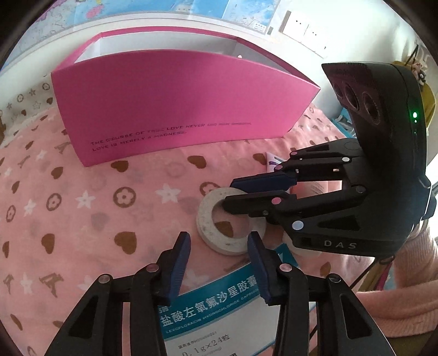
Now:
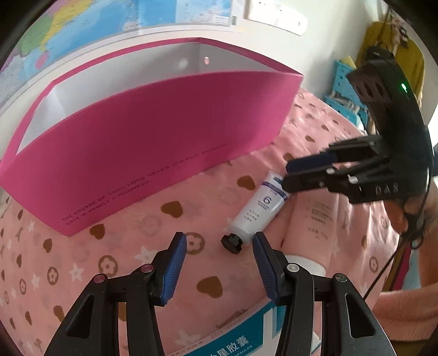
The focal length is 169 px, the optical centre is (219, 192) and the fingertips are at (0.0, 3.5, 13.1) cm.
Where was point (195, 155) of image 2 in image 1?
[222, 124]
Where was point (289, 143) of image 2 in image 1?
[296, 140]
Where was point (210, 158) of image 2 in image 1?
[235, 130]
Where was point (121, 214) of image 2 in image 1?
[147, 156]
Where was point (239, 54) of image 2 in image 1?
[269, 58]
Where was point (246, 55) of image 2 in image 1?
[274, 61]
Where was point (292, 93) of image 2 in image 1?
[307, 101]
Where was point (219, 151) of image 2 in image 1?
[241, 127]
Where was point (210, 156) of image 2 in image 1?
[236, 129]
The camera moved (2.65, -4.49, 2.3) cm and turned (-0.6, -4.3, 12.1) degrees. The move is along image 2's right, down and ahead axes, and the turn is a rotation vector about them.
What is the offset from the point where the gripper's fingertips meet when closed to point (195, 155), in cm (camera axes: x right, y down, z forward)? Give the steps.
Match in image 1: (222, 124)
Lens distortion: too large to triangulate
Estimated depth: about 15.1 cm
Right of the camera: about -2.3 cm
Down from the camera: about -3.4 cm
From the fingertips = (right, down, depth) - fingertips = (-2.3, -3.4, 15.1) - (0.0, 3.5, 13.1) = (-2.3, -6.9, 2.0) cm
Between the fingers? no
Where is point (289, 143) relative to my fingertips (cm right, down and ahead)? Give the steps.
Match in image 1: (296, 140)
Lens distortion: too large to triangulate
Estimated depth: about 21.9 cm
Right of the camera: about 9.9 cm
Down from the camera: about -7.1 cm
From the fingertips = (right, down, depth) - fingertips = (9.9, -7.1, 21.9) - (0.0, 3.5, 13.1) = (9.9, -10.6, 8.8) cm
Between the fingers? no
